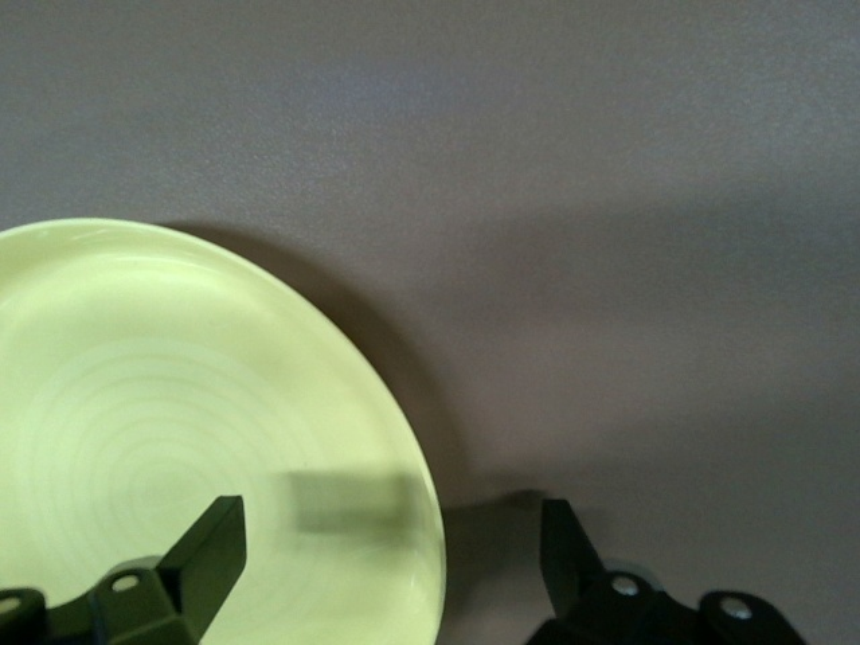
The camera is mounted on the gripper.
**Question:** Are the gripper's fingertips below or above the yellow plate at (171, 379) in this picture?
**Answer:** In the picture, the gripper's fingertips are below the yellow plate at (171, 379).

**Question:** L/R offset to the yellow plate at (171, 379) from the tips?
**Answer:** About 6.7 cm to the left, I think.

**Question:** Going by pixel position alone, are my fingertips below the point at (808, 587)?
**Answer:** No.

